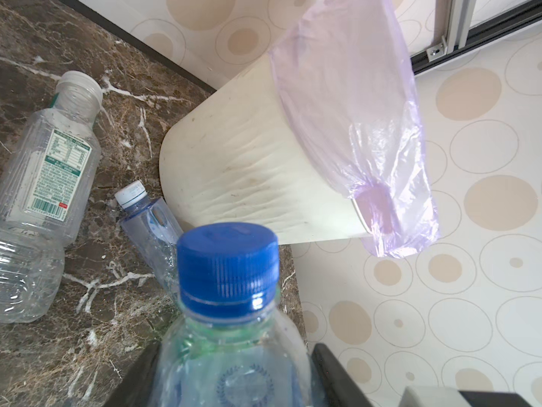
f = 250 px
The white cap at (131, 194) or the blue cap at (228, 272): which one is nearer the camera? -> Looks like the blue cap.
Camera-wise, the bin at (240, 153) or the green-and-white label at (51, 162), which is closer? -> Going with the green-and-white label.
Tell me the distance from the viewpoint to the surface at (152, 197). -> The surface at (152, 197) sits about 33.2 centimeters away.
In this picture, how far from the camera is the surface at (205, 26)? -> Close to 42.4 centimeters.
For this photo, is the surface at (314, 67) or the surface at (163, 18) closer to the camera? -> The surface at (314, 67) is the nearer one.
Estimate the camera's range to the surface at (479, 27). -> Roughly 59.3 centimeters from the viewpoint.
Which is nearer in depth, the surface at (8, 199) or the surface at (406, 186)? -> Pretty sure it's the surface at (8, 199).
